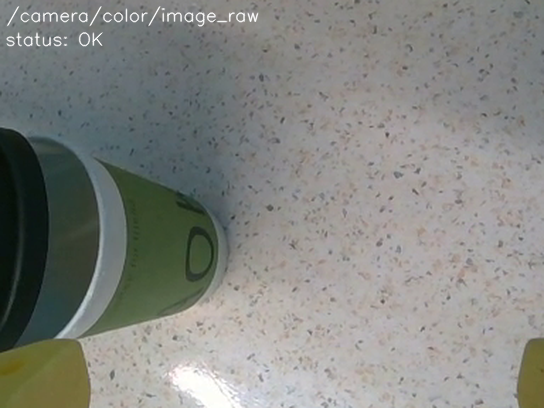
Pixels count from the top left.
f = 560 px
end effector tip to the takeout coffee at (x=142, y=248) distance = 14.0 centimeters.
